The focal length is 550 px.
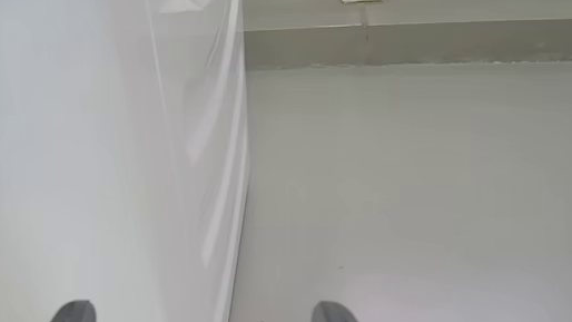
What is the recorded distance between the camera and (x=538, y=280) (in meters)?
0.650

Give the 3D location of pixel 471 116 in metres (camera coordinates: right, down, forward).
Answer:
(0.282, -0.063, 0.943)

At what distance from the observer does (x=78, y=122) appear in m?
0.231

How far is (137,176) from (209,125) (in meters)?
0.194

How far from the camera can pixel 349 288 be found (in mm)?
634

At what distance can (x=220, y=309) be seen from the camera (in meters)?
0.501

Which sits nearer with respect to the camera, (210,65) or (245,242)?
(210,65)

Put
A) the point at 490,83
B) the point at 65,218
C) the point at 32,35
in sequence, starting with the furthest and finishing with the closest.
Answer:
the point at 490,83
the point at 65,218
the point at 32,35

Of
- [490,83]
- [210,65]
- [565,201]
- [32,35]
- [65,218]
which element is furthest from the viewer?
[490,83]

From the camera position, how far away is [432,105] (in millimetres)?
977

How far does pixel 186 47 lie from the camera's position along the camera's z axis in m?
0.345

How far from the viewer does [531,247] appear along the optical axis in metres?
0.694

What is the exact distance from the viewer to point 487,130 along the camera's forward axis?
909mm

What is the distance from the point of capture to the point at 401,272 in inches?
25.86

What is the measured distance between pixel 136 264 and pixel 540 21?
0.967m

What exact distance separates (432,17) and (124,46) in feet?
3.083

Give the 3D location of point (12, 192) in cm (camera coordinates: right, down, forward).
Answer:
(-13.4, 1.3, 25.2)

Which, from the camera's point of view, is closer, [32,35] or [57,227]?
[32,35]

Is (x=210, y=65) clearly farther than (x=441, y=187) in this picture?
No

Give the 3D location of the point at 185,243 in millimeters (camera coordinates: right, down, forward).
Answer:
(-62, 50, 330)

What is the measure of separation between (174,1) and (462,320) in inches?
18.14

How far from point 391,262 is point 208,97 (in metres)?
0.351

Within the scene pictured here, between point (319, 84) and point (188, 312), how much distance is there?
0.755 m
